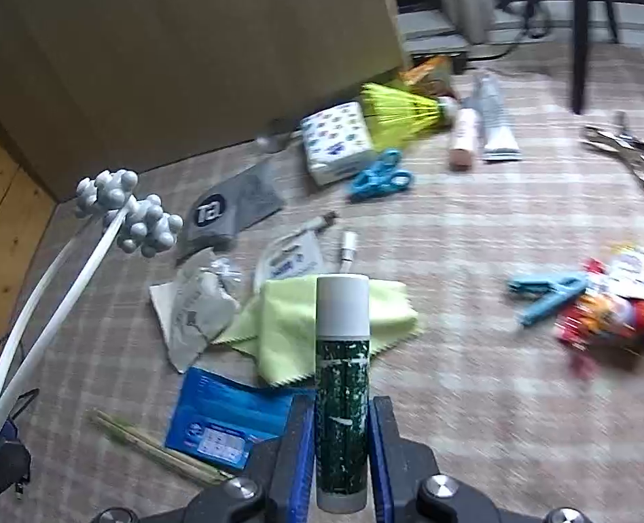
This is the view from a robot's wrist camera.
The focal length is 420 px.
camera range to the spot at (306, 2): 33.4 cm.
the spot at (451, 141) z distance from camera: 33.4 cm.
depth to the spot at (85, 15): 35.3 cm.
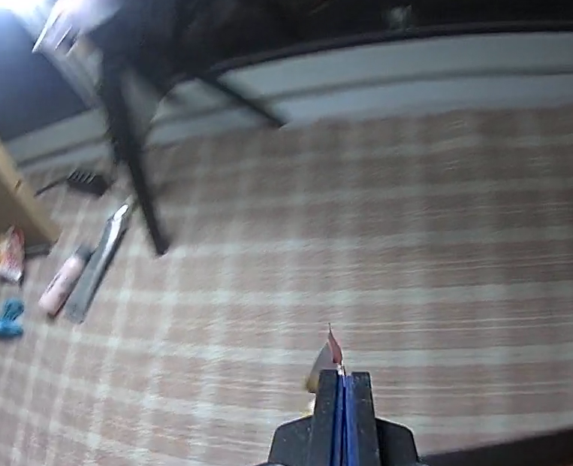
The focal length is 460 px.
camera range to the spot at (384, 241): 30.4 cm.
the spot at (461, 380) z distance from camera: 23.9 cm.
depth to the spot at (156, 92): 44.1 cm.
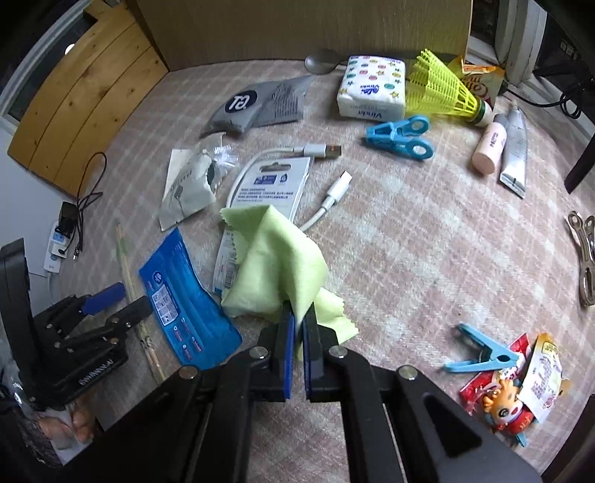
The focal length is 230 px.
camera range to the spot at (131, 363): 17.6 cm.
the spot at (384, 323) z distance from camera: 12.4 cm.
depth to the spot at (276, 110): 18.2 cm.
